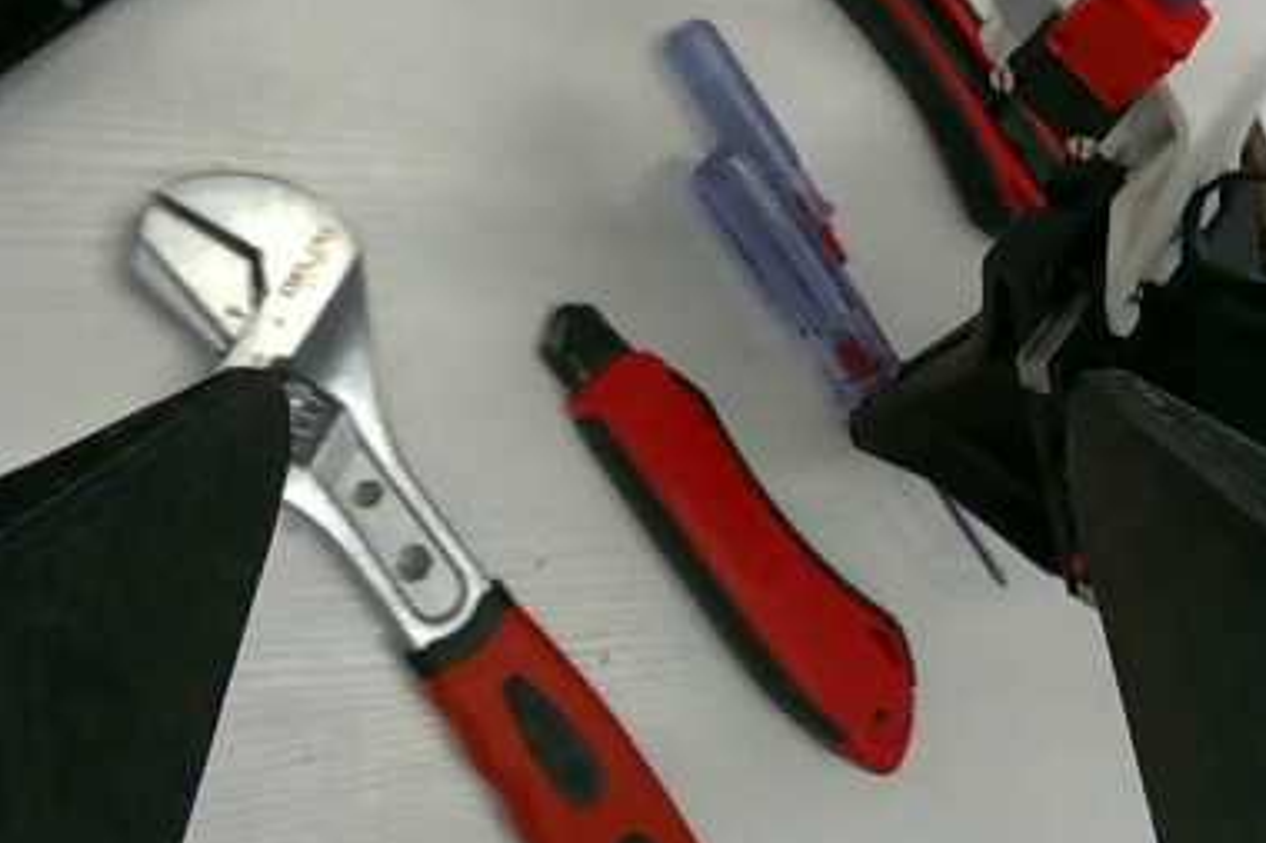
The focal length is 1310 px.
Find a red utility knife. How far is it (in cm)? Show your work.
Pixel: (824, 651)
Edges: (548, 324), (904, 744)
Apparent size = sqrt((904 - 548)^2 + (744 - 324)^2) = 551 px
Actual size ≈ 15.6 cm
Distance = focal length * actual size / apparent size = 1310 * 15.6 / 551 = 37.1 cm
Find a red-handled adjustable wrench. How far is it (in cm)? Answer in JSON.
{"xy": [238, 251], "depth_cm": 29.2}
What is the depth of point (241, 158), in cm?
30.7
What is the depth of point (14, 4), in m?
0.25
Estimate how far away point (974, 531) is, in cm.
41.2
